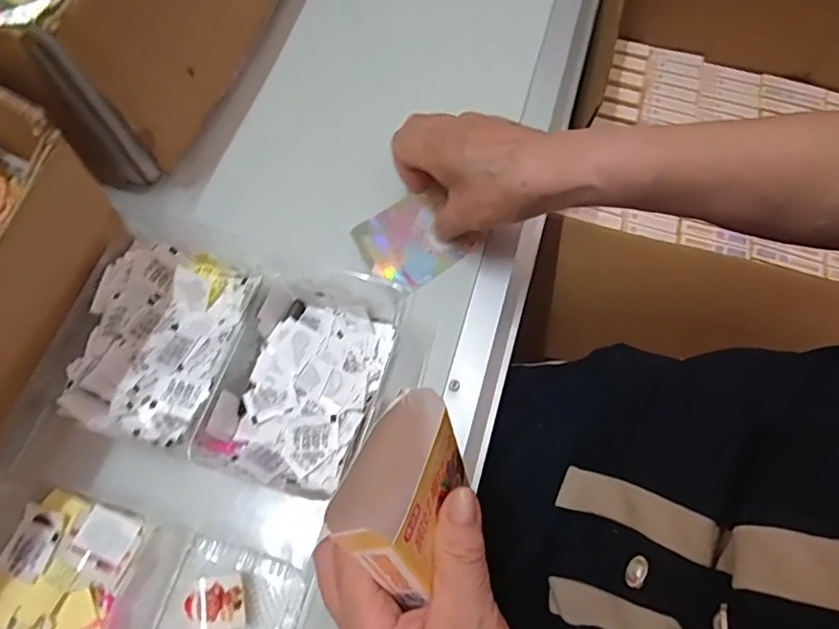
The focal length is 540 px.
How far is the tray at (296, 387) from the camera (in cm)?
35.7
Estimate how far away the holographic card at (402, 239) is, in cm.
40.7
